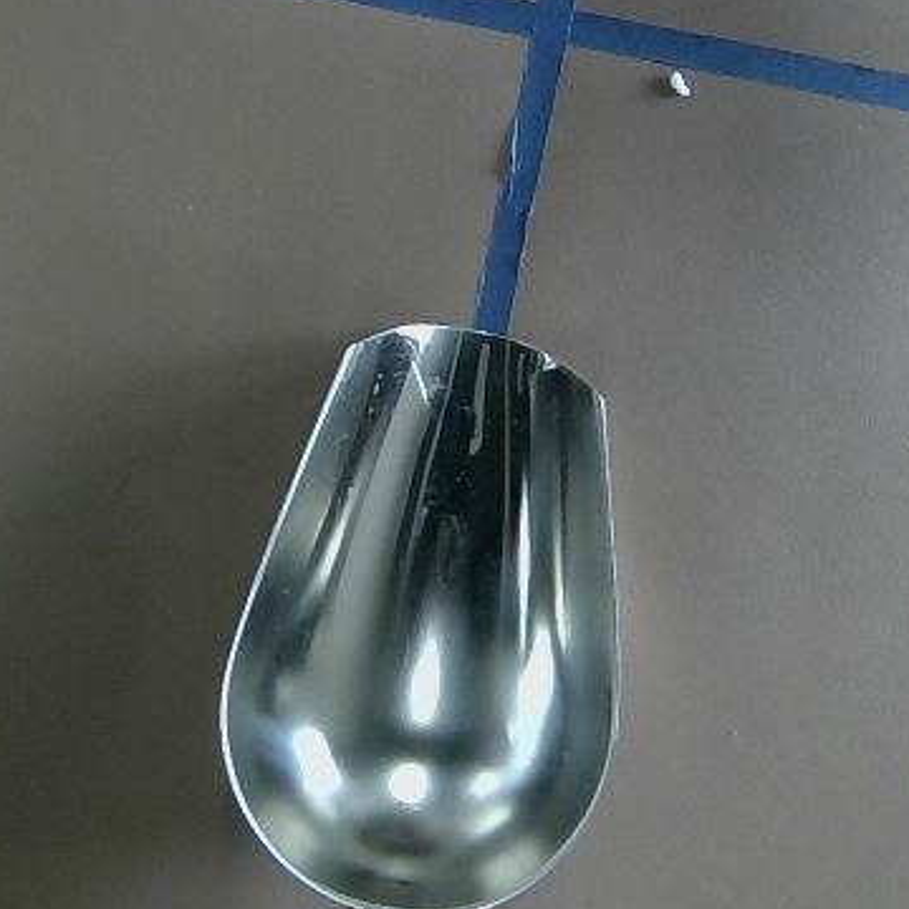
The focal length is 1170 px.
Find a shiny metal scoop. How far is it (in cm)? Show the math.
Pixel: (427, 670)
Endpoints: (246, 607), (617, 731)
Size in pixels = sqrt((617 - 246)**2 + (731 - 607)**2) = 391 px
Physical size ~ 10.0 cm
Depth = focal length * physical size / size in pixels = 1170 * 10.0 / 391 = 29.9 cm
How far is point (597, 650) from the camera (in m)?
0.30
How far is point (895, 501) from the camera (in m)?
0.32
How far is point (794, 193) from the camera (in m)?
0.32
